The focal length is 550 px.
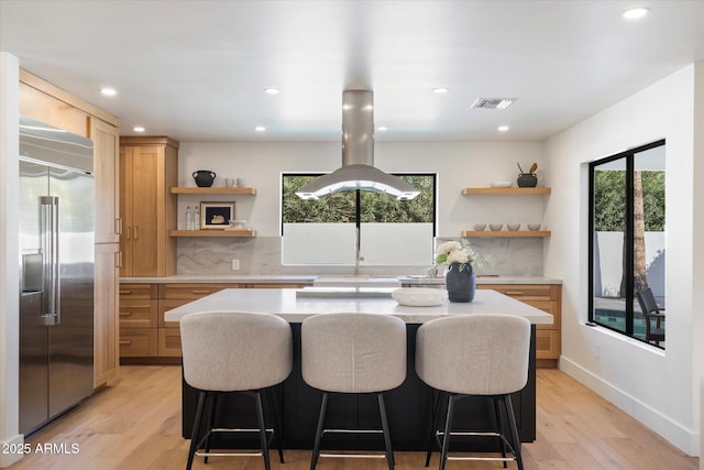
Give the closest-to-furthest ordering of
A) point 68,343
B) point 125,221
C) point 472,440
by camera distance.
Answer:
point 472,440 < point 68,343 < point 125,221

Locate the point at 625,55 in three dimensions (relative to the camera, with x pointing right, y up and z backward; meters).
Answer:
(1.60, 1.05, -3.21)

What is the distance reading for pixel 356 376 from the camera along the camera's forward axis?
275 centimetres

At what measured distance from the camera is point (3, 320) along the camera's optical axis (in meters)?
3.22

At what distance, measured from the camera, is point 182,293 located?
5641 mm

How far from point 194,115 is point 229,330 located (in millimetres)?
2710

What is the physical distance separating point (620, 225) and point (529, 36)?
91.2 inches

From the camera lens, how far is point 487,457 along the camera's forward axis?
10.6 feet

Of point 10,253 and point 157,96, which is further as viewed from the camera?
point 157,96

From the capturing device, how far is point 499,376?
2.72m

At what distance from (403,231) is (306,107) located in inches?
89.8

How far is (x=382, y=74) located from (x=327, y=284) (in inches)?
77.4

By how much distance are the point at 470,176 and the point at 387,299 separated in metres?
2.98

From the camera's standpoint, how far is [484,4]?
99.4 inches

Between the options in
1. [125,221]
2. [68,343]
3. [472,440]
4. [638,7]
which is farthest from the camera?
[125,221]

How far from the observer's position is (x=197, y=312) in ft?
10.2

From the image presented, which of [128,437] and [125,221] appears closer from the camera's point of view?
[128,437]

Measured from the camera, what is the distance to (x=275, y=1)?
2504 mm

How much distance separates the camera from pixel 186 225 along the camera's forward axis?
20.4 feet

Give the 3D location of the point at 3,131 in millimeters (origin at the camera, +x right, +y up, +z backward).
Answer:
(-2046, 608, -3227)

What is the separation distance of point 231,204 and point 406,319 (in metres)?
3.76

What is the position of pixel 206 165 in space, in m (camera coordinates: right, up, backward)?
(-1.66, 0.79, -6.27)
